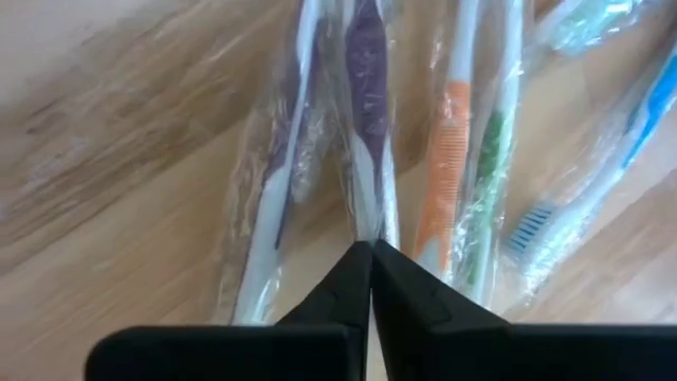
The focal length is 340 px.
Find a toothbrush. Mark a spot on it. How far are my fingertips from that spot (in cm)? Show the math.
Where the fingertips would meet: pixel (372, 253), depth ≈ 11.0 cm
Toothbrush: pixel (447, 153), depth ≈ 10.9 cm
Ahead = object depth − fingertip depth = 10.9 − 11.0 = -0.1 cm
Right of the fingertips ≈ 2.4 cm
Down from the fingertips ≈ -3.2 cm
Distance = √(ahead² + right² + down²) = √((-0.1)² + 2.4² + (-3.2)²) = 4.0 cm
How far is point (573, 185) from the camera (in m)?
0.14
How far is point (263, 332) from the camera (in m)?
0.04
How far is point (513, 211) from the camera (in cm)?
13.6
